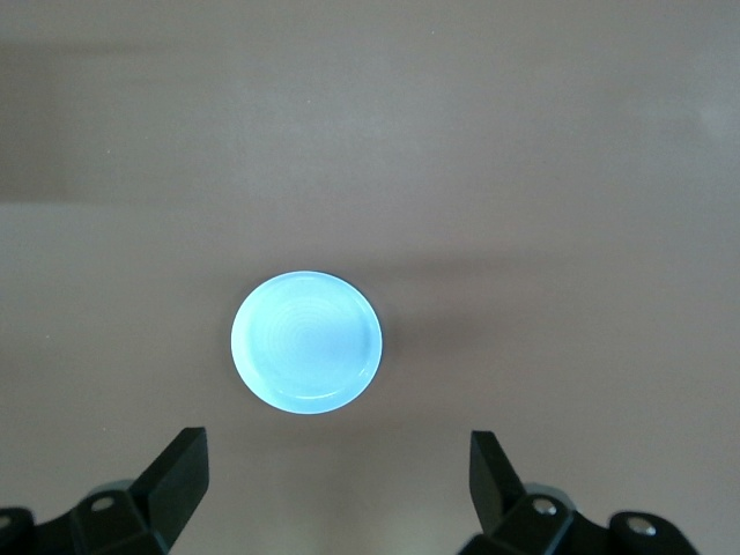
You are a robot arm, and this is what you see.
1. For alignment with the pale blue plate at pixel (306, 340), what lateral step should the arm take, in inches? Use signs: + is right.
-2.7
2. Forward distance along the gripper's pointing direction, fingertips to the pale blue plate, in inches?
15.6
